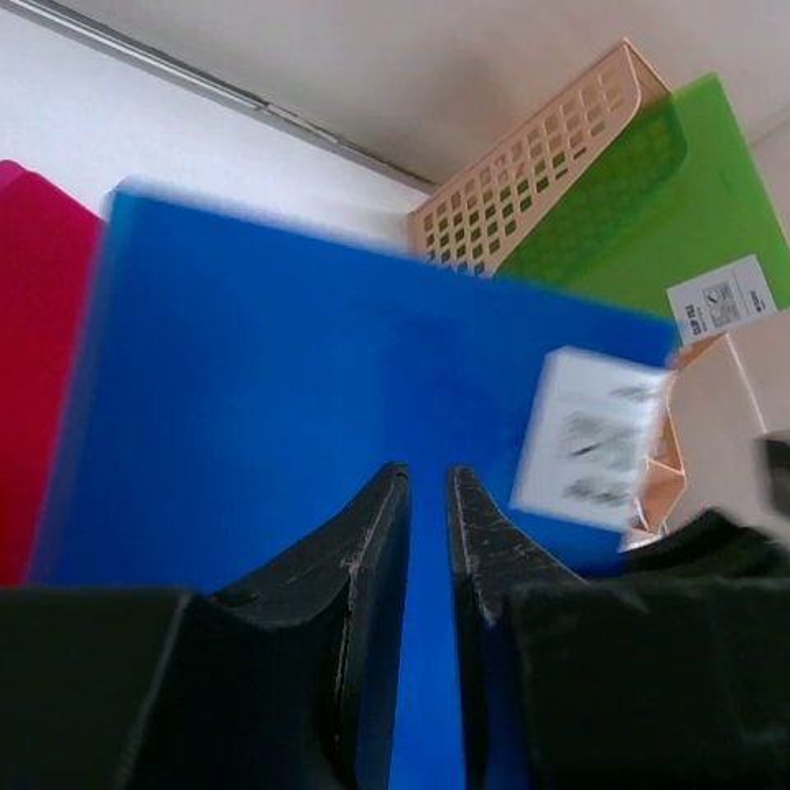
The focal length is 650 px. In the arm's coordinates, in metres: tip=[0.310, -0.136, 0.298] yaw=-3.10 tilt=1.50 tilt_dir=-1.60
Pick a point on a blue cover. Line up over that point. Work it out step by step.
Blue cover: pixel (262, 362)
Where the gripper would land: (70, 657)
Error right in the picture ~ -0.005 m (measured in the arm's xy plane; from this camera angle, the point appears right of the landing spot)
Error up in the picture ~ 0.081 m
Picture right, in the arm's axes = (cos(yaw), sin(yaw)) = (cos(-3.10), sin(-3.10)) = (-0.999, -0.042)
Picture up, in the arm's axes = (-sin(yaw), cos(yaw)) = (0.042, -0.999)
Move = error right * picture right + error up * picture up = -0.005 * (-0.999, -0.042) + 0.081 * (0.042, -0.999) = (0.008, -0.081) m
Goal = tip + move = (0.310, -0.136) + (0.008, -0.081) = (0.318, -0.217) m
Distance to move = sqrt(0.008**2 + (-0.081)**2) = 0.081 m
Lined up before moving (within 0.02 m)? 0.081 >= 0.02, so no
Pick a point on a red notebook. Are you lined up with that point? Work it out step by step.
Red notebook: pixel (7, 254)
Where the gripper would land: (70, 657)
Error right in the picture ~ -0.097 m
Error up in the picture ~ 0.208 m
Picture right, in the arm's axes = (cos(yaw), sin(yaw)) = (cos(-3.10), sin(-3.10)) = (-0.999, -0.042)
Picture up, in the arm's axes = (-sin(yaw), cos(yaw)) = (0.042, -0.999)
Move = error right * picture right + error up * picture up = -0.097 * (-0.999, -0.042) + 0.208 * (0.042, -0.999) = (0.106, -0.204) m
Goal = tip + move = (0.310, -0.136) + (0.106, -0.204) = (0.416, -0.340) m
Distance to move = sqrt(0.106**2 + (-0.204)**2) = 0.230 m
Lined up (within 0.02 m)? 0.230 >= 0.02, so no
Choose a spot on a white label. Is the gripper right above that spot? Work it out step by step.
White label: pixel (728, 297)
Where the gripper would land: (70, 657)
Error right in the picture ~ 0.319 m
Error up in the picture ~ 0.269 m
Picture right, in the arm's axes = (cos(yaw), sin(yaw)) = (cos(-3.10), sin(-3.10)) = (-0.999, -0.042)
Picture up, in the arm's axes = (-sin(yaw), cos(yaw)) = (0.042, -0.999)
Move = error right * picture right + error up * picture up = 0.319 * (-0.999, -0.042) + 0.269 * (0.042, -0.999) = (-0.307, -0.282) m
Goal = tip + move = (0.310, -0.136) + (-0.307, -0.282) = (0.003, -0.418) m
Distance to move = sqrt((-0.307)**2 + (-0.282)**2) = 0.417 m
Lined up (within 0.02 m)? 0.417 >= 0.02, so no
